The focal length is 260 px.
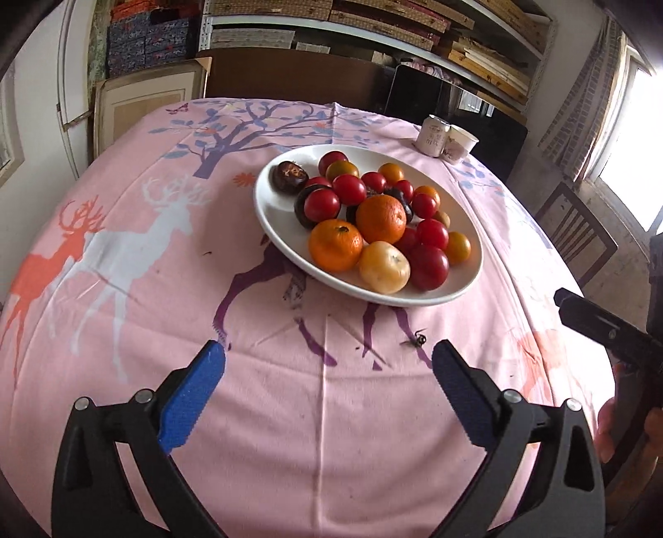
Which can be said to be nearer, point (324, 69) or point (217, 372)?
point (217, 372)

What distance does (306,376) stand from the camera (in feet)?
0.54

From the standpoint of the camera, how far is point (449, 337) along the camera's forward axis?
209mm

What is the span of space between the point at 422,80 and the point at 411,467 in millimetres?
1365

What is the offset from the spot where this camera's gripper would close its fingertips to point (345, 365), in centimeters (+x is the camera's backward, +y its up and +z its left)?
(-4.5, -3.2, -1.3)

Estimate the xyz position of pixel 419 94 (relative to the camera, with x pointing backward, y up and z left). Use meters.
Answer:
(-0.956, 0.865, -0.442)

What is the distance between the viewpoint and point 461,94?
3.093 ft

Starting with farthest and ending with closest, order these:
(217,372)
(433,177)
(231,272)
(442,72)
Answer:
(442,72)
(433,177)
(231,272)
(217,372)

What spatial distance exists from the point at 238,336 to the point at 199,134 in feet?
1.26

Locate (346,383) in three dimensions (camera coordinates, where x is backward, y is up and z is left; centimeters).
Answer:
(-16.7, -7.8, -1.3)

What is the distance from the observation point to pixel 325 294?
20.9 centimetres

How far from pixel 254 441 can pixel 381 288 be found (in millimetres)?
145

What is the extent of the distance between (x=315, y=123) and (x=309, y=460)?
21.96 inches

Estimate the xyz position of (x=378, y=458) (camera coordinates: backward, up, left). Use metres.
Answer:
(-0.132, -0.122, -0.033)

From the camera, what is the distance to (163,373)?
0.14 m

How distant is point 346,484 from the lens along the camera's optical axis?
0.12 m

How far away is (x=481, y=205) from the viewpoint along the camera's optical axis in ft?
1.31

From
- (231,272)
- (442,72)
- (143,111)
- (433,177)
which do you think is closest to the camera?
(231,272)

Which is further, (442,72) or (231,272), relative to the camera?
(442,72)

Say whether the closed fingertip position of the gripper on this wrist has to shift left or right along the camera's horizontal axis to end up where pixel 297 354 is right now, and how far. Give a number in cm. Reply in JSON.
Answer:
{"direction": "left", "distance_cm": 2.2}

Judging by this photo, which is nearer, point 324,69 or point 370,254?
point 370,254

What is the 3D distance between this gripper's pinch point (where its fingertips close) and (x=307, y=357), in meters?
0.05

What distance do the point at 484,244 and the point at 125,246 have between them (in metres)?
0.44

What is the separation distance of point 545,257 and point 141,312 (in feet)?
1.93

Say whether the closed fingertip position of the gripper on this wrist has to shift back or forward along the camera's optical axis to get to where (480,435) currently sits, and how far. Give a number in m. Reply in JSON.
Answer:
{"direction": "back", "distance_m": 0.070}

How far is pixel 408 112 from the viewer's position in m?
1.03

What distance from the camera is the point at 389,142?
1.620 ft
